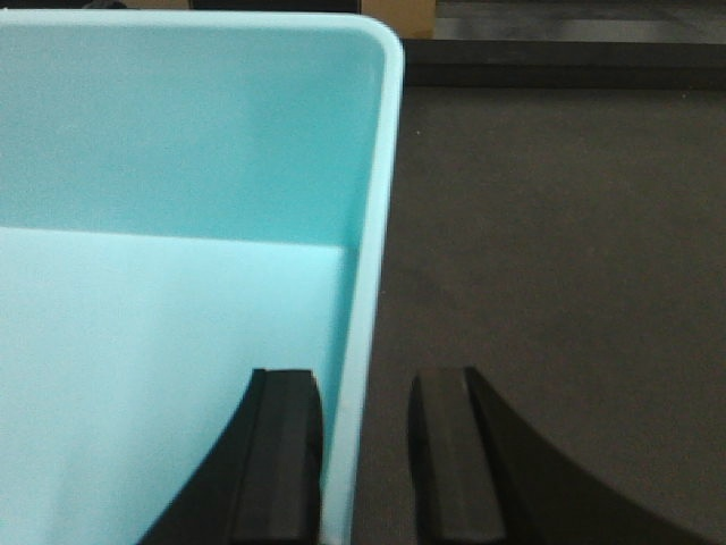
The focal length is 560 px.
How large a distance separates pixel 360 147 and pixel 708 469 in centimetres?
44.2

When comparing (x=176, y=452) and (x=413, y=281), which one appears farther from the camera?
(x=413, y=281)

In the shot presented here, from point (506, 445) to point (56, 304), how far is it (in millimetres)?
207

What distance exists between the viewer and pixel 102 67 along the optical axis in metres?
0.209

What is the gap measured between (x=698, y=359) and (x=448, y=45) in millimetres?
525

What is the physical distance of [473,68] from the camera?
84.5cm

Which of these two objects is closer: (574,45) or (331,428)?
(331,428)

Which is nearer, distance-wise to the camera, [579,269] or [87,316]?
[87,316]

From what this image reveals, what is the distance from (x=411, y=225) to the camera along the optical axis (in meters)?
0.673

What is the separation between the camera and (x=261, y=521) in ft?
0.243

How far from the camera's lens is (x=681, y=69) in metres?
0.827

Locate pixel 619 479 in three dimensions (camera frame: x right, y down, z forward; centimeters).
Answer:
(21.2, 18.8, 47.1)

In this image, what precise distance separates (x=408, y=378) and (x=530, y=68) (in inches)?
21.14

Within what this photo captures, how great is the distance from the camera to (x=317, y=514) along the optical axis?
91mm

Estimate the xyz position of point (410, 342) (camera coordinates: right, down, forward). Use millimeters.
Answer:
(46, 89, 560)

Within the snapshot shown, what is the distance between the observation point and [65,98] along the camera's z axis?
8.68 inches

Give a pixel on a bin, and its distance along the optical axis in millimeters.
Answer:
(171, 227), 254 millimeters

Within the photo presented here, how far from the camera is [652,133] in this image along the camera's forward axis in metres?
0.790
